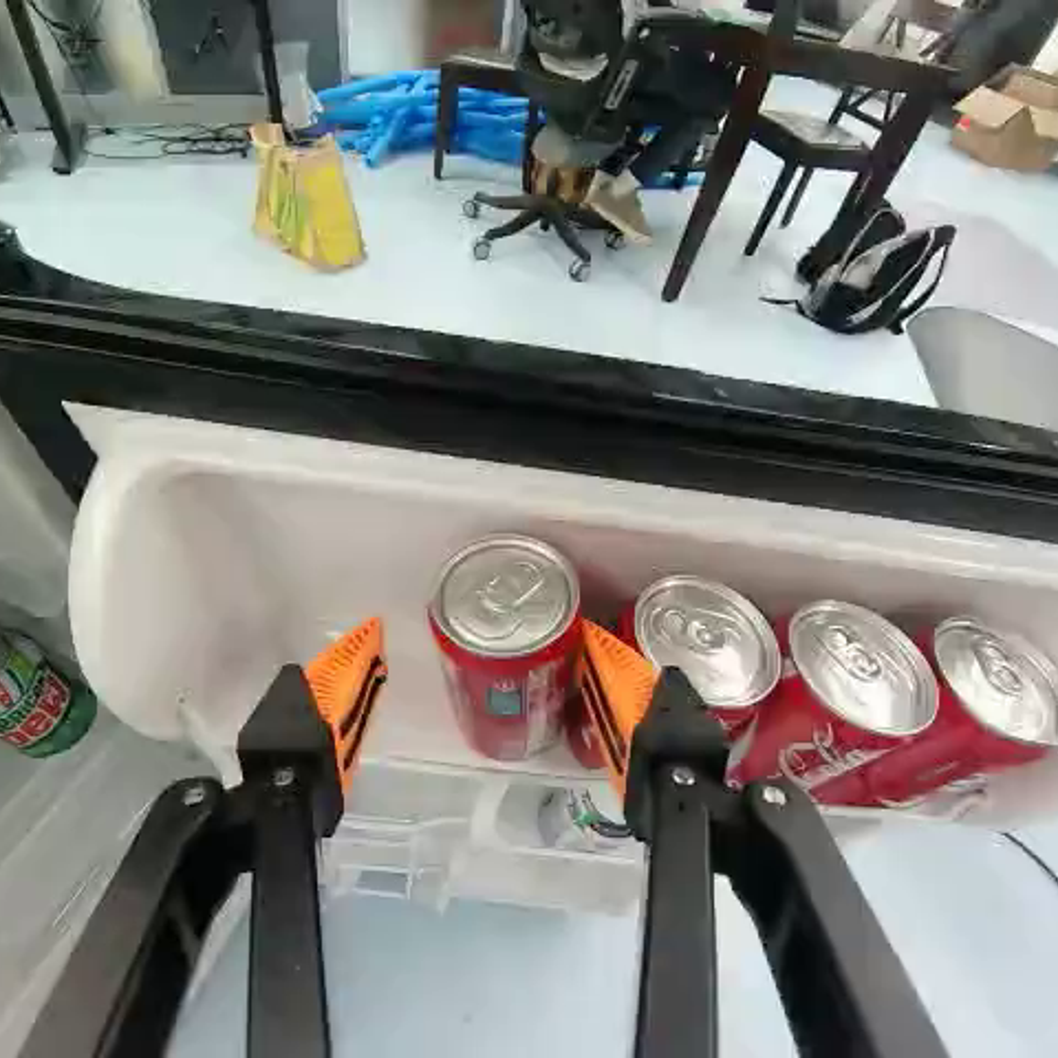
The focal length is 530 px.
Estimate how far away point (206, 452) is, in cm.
17.3
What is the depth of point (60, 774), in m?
0.421
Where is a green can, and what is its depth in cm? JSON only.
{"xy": [16, 693], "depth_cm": 36.3}
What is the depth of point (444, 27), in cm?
266.9
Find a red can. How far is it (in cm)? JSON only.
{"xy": [510, 664], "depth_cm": 17.7}
